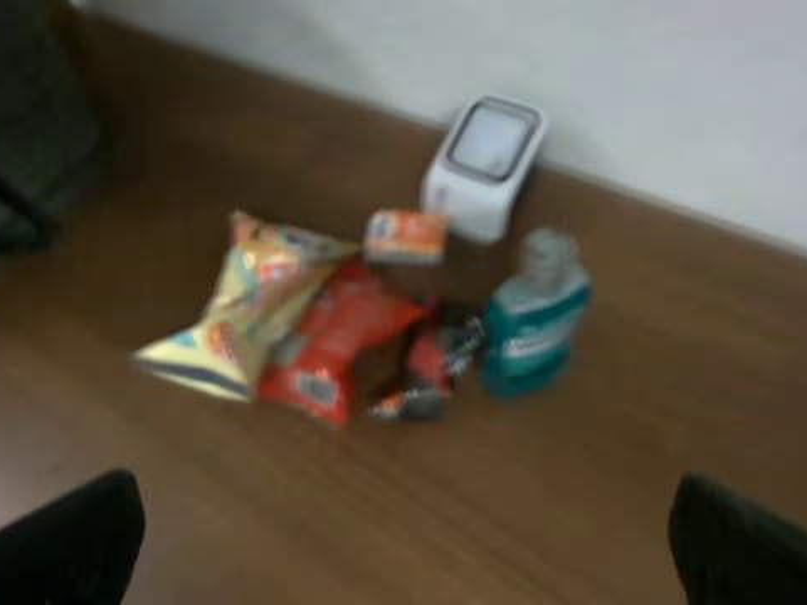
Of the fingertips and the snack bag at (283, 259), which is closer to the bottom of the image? the fingertips
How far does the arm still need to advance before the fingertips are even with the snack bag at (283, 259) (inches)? 16.1 inches
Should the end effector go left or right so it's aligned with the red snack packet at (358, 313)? left
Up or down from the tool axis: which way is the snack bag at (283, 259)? down
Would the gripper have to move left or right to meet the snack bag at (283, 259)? left
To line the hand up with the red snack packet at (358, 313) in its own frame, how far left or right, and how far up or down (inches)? 1.6 inches to the left, 5.4 inches down
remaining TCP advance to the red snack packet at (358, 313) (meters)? 0.357 meters
